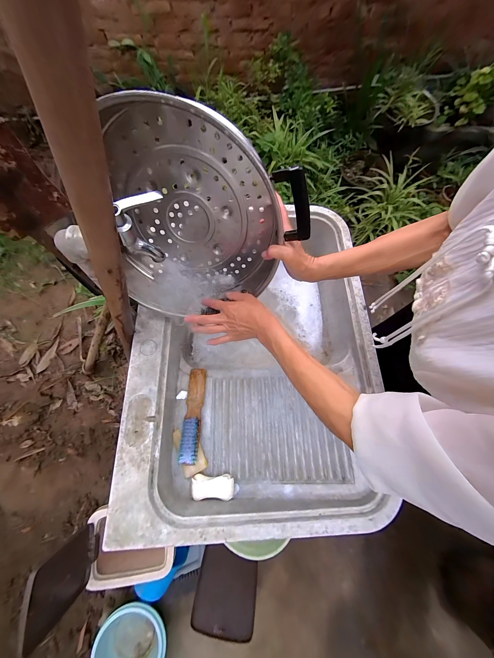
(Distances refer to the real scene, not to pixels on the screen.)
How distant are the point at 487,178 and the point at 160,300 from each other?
57.0 centimetres

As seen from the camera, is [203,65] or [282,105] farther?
[203,65]

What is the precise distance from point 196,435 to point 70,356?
4.217 ft

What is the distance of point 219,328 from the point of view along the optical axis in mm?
440

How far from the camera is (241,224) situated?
0.448 m

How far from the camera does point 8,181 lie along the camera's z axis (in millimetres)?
224

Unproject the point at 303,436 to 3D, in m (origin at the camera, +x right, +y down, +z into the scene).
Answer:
(0.129, 0.249, 0.507)

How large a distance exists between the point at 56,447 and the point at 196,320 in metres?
1.352

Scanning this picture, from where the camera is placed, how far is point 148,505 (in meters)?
0.407

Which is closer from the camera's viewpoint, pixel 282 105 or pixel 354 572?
pixel 354 572

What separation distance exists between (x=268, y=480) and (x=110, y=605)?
1.208 meters

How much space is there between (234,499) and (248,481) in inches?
1.77

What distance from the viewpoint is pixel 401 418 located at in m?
0.230

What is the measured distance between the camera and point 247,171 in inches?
14.84

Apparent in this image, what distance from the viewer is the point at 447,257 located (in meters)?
0.265

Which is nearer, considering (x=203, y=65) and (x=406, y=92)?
(x=406, y=92)

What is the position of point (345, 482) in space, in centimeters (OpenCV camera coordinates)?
(21.1, 33.0, 47.3)

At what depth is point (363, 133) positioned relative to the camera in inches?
58.14

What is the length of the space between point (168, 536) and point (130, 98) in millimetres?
643

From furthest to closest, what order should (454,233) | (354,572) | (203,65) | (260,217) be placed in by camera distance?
1. (203,65)
2. (354,572)
3. (260,217)
4. (454,233)

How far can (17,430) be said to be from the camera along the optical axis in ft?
3.977

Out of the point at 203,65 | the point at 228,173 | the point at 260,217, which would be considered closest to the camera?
the point at 228,173

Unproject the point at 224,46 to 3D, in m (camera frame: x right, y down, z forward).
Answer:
(-0.161, -1.983, 1.548)
